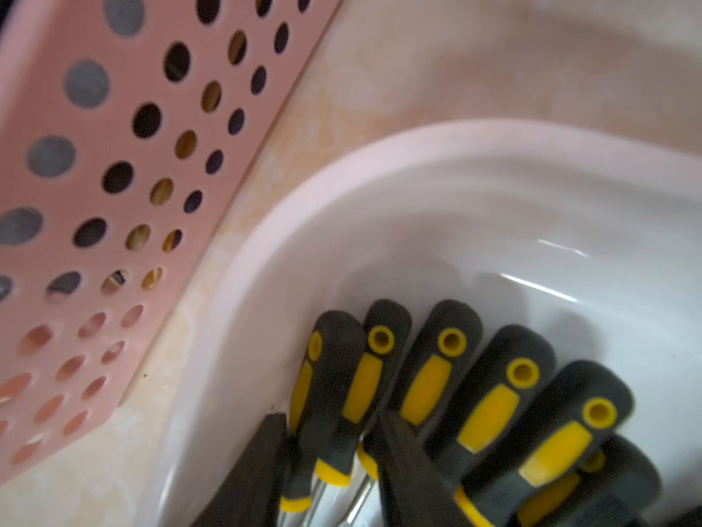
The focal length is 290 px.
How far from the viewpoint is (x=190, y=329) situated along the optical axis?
0.403 ft

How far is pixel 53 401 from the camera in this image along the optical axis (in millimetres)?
85

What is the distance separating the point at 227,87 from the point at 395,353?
0.092m

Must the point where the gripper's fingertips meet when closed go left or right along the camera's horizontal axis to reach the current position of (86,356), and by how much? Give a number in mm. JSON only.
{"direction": "left", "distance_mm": 77}

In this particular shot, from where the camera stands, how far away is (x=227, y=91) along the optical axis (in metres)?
0.084

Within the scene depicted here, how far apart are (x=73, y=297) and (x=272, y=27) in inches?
3.55

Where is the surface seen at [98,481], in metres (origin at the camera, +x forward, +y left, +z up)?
(0.128, 0.116, -0.094)

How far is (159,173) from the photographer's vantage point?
0.252 ft

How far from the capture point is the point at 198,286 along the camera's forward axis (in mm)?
122

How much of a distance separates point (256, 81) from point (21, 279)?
0.079m

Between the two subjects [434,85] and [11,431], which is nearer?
[11,431]

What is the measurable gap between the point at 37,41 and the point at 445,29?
0.121 metres

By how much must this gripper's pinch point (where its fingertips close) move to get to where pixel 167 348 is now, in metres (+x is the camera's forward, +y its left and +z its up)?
(0.029, 0.074, 0.014)

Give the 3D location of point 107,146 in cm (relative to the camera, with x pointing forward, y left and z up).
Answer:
(6.0, 5.3, 2.4)

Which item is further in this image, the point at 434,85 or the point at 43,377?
the point at 434,85

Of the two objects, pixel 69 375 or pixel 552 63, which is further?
pixel 552 63

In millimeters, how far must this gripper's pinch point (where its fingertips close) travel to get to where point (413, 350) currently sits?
36

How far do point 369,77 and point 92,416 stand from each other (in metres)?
0.166

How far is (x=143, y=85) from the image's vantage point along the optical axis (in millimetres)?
60

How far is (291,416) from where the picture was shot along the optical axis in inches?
3.72

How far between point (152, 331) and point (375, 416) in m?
0.093

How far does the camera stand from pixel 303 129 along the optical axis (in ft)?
0.388

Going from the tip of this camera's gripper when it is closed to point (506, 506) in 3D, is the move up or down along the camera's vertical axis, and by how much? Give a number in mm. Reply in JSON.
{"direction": "down", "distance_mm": 18}

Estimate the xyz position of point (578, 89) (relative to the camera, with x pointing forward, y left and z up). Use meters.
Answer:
(0.108, -0.078, 0.057)

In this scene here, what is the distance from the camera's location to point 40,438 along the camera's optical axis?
0.291ft
